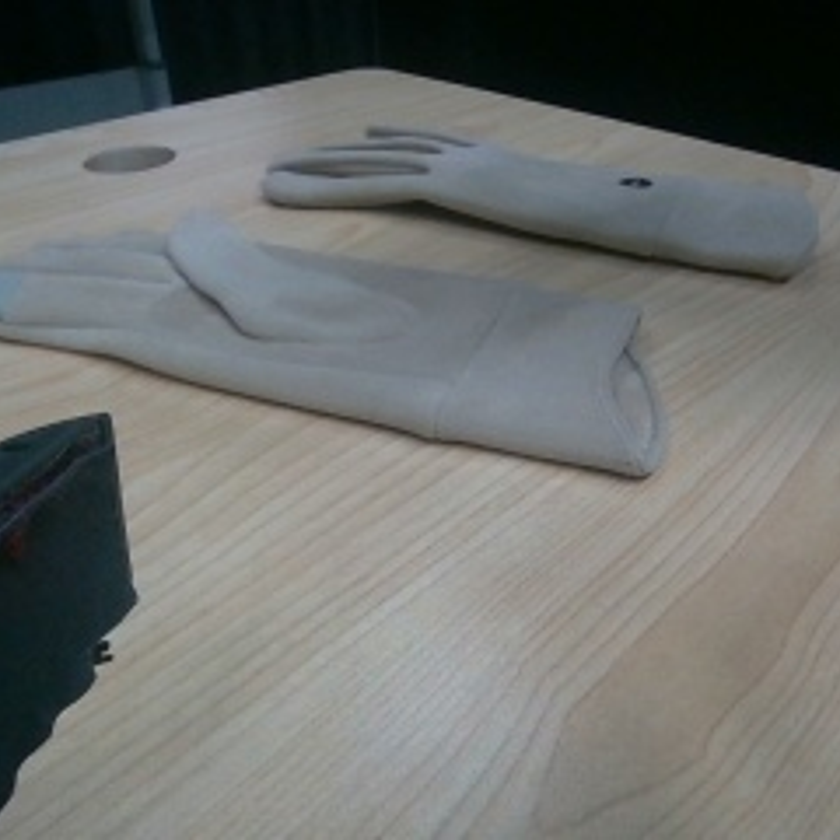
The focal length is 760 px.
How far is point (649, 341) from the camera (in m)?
0.26
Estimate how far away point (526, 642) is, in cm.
15.8
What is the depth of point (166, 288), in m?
0.28
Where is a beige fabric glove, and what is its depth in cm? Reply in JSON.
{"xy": [729, 225], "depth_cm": 31.1}
